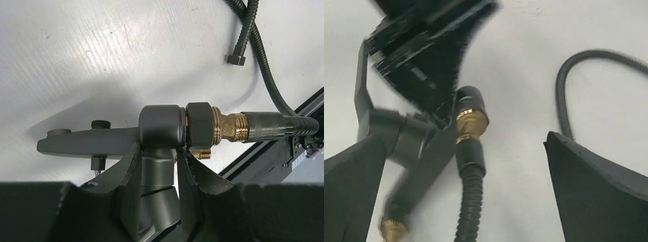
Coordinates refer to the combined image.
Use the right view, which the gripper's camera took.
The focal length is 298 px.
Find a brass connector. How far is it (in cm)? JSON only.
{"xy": [471, 120], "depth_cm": 24.0}
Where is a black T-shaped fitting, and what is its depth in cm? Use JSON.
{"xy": [408, 139], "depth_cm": 27.7}
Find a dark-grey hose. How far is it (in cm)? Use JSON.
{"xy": [471, 224], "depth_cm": 18.8}
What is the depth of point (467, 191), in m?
0.199
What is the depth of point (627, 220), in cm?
7.5
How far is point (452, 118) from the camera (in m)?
0.259
